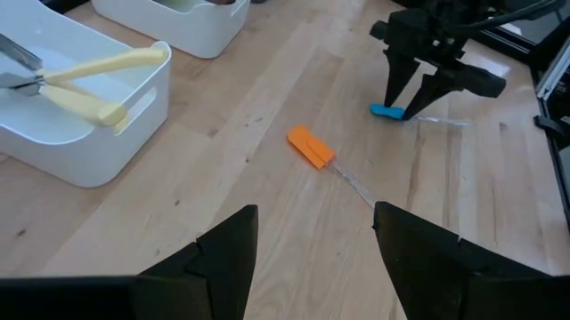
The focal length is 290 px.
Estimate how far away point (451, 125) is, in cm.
43.9
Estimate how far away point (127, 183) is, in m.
0.268
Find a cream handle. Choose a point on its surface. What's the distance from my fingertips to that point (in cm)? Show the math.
Where the fingertips would meet: at (314, 213), depth ≈ 11.0 cm
Cream handle: at (147, 56), depth ≈ 24.8 cm
Ahead = object depth - fingertip depth = 24.8 - 11.0 = 13.8 cm
Right of the fingertips ≈ -13.1 cm
Down from the fingertips ≈ -11.2 cm
Total distance = sqrt(ahead^2 + right^2 + down^2) = sqrt(13.8^2 + (-13.1)^2 + (-11.2)^2) = 22.1 cm
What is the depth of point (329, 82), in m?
0.422
